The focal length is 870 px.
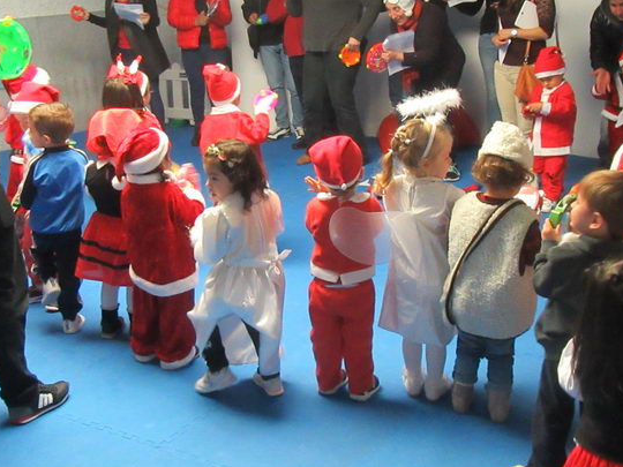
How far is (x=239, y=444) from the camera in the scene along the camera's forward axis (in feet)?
9.98

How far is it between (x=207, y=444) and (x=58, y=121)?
5.15 ft

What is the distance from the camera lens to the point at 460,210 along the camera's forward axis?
2.91 metres

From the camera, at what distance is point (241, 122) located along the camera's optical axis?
14.0ft

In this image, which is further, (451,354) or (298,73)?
(298,73)

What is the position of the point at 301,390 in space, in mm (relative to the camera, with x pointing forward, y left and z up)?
(3382, 39, -605)

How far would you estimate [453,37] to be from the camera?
6762mm

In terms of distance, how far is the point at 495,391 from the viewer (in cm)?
304

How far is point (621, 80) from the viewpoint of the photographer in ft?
19.3

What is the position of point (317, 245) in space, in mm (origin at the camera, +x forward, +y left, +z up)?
(3140, -22, -40)

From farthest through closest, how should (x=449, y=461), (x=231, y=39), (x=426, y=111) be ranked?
(x=231, y=39)
(x=426, y=111)
(x=449, y=461)

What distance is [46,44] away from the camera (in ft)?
26.1

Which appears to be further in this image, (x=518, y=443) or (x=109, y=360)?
(x=109, y=360)

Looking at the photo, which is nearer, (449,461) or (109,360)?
(449,461)

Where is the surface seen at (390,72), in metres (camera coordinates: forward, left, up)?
(6.50, -0.60, 1.22)

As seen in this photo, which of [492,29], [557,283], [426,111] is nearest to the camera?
[557,283]

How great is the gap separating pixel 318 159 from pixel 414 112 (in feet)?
2.07

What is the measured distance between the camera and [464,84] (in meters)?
7.07

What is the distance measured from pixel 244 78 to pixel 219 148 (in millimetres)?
5234

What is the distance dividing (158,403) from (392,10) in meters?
3.96

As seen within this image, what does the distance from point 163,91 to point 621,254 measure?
6779 millimetres

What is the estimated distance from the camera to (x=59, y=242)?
12.8 feet

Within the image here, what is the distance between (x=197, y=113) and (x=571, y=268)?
582cm
